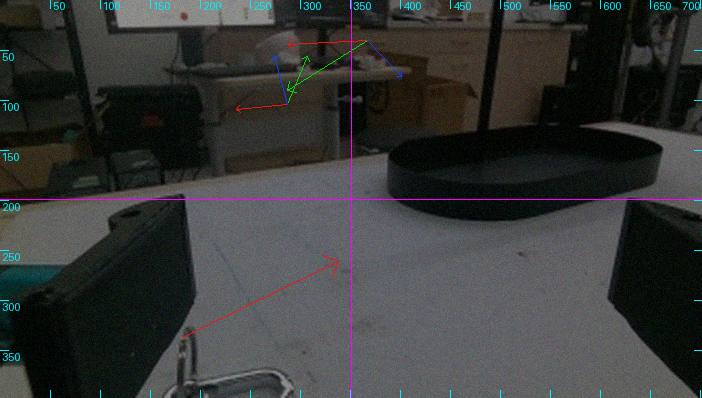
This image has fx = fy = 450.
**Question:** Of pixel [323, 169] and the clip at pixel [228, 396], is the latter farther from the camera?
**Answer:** No.

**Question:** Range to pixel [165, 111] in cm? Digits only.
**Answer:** 246.1

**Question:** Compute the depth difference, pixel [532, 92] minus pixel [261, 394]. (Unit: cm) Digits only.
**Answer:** 301.6

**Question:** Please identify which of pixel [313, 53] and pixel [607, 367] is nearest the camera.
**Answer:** pixel [607, 367]

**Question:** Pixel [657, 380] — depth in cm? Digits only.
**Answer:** 18.5

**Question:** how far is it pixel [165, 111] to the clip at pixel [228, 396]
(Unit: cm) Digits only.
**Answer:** 253.8

